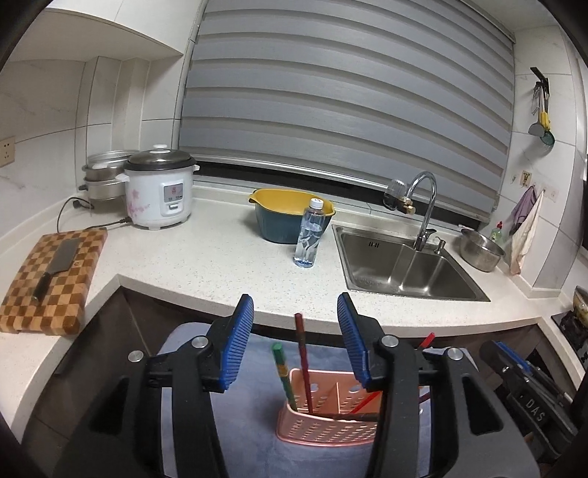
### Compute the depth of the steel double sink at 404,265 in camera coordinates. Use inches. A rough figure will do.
36 inches

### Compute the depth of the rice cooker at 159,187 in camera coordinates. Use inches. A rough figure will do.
22 inches

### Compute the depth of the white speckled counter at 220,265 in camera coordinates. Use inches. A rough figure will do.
21 inches

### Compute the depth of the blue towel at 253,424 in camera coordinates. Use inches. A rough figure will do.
10 inches

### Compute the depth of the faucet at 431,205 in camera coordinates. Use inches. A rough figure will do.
30 inches

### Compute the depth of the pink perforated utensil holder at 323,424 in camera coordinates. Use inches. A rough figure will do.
7 inches

